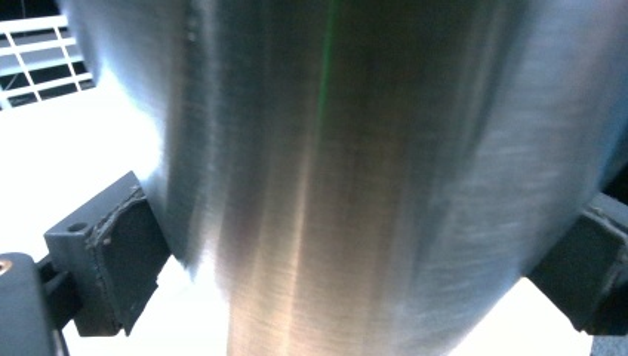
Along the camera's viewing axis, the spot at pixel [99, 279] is 6.3 cm out.
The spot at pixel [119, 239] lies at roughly 6.6 cm from the camera.
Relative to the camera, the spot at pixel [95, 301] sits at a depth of 6.5 cm.
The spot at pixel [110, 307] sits 6.6 cm from the camera.
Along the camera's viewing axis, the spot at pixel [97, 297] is 6.4 cm out.
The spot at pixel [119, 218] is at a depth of 6.6 cm.
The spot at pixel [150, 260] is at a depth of 7.7 cm.
